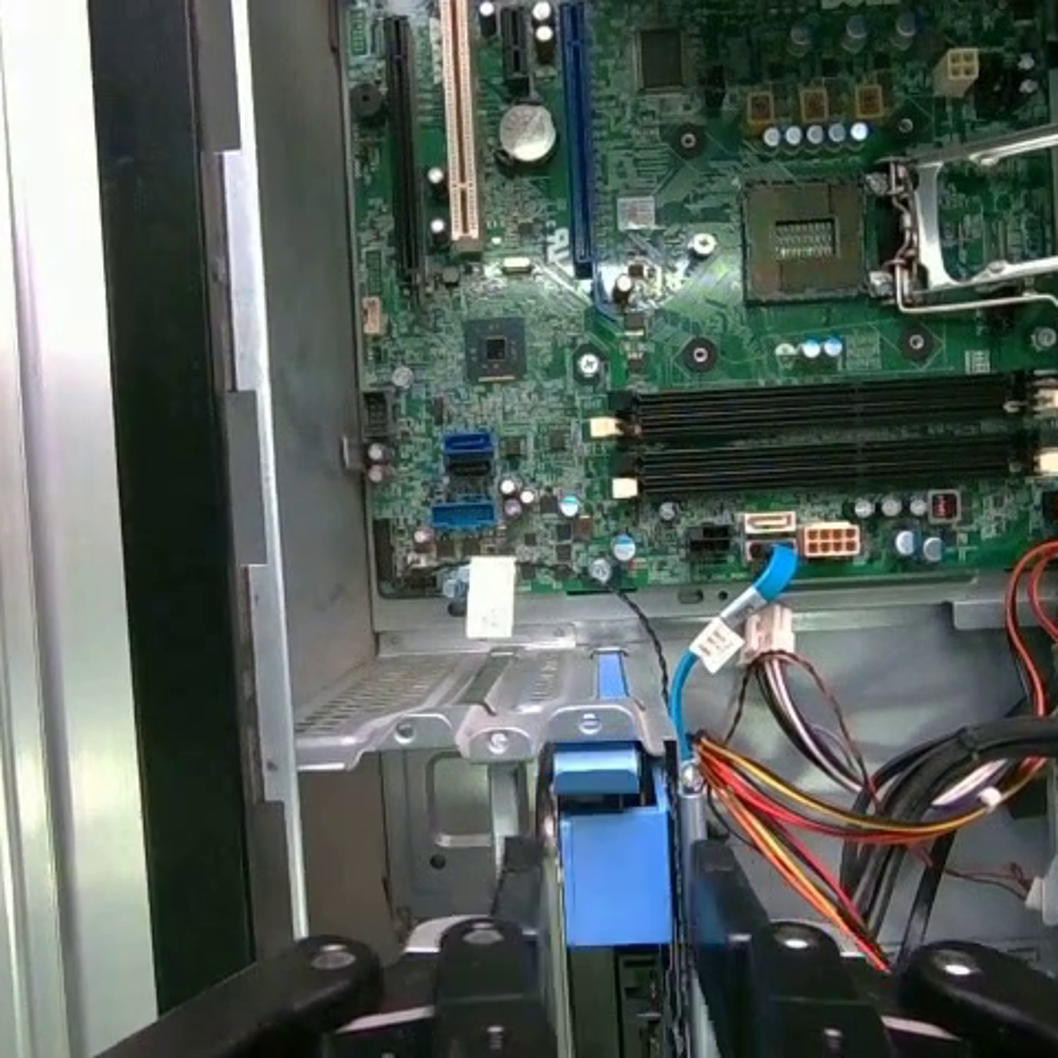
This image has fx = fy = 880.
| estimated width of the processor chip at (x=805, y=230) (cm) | 4.1 |
